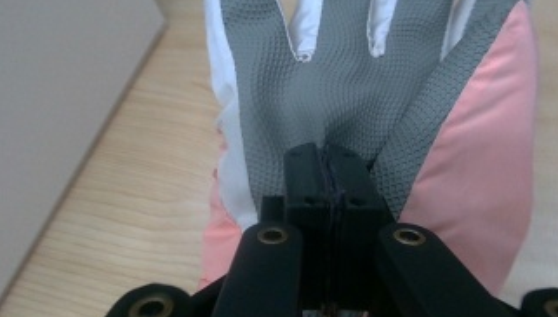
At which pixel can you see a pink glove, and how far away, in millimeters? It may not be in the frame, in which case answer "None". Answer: (470,152), 115mm
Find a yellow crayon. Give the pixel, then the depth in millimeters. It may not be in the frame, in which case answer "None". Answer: None
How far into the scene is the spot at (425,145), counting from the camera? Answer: 118mm
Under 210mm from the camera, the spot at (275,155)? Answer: yep
